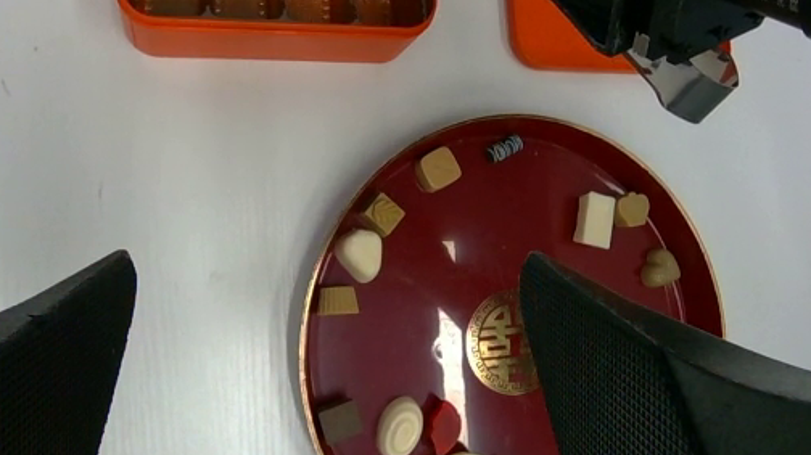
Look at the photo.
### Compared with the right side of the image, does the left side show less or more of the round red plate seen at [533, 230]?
Less

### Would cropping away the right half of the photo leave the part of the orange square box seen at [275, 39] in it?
Yes

